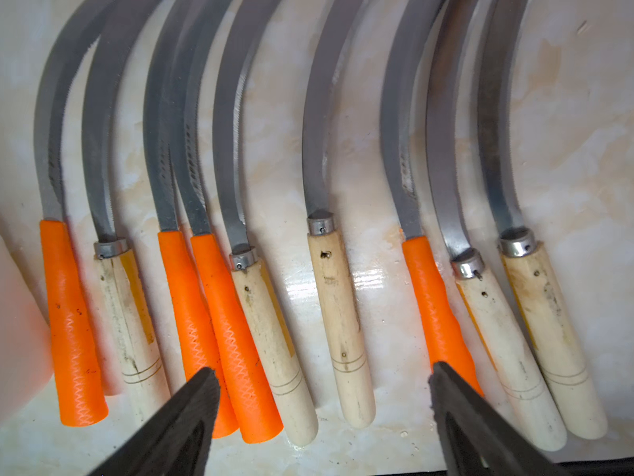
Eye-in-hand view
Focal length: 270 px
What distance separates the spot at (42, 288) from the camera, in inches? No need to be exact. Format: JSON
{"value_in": 8}
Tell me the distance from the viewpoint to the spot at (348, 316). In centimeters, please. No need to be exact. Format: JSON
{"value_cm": 16}
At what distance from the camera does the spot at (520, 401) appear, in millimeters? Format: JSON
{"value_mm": 167}
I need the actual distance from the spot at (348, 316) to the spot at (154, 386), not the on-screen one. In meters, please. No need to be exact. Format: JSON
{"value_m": 0.15}
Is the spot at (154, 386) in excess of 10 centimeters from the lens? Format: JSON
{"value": true}
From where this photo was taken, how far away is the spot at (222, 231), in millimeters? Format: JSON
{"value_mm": 178}
